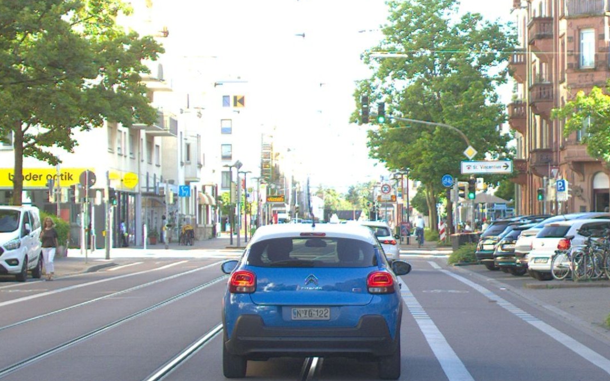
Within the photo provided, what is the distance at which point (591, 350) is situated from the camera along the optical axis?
22792mm

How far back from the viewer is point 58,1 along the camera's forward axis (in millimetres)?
45384

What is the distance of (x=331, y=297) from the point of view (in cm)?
1740

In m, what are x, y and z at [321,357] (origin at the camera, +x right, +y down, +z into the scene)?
(0.15, 1.51, 17.47)

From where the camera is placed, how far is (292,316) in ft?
57.0

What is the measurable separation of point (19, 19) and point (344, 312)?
96.6 feet

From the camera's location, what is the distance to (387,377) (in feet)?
60.6

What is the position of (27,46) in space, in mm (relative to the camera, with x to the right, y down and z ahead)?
(-6703, -3458, 46969)

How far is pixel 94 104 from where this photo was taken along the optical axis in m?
55.3

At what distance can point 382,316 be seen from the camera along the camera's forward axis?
17389 mm

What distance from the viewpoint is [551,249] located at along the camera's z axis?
148ft

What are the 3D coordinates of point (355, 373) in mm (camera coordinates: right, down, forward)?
(493, 1772, 18662)

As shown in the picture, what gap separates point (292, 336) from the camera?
17.3 meters
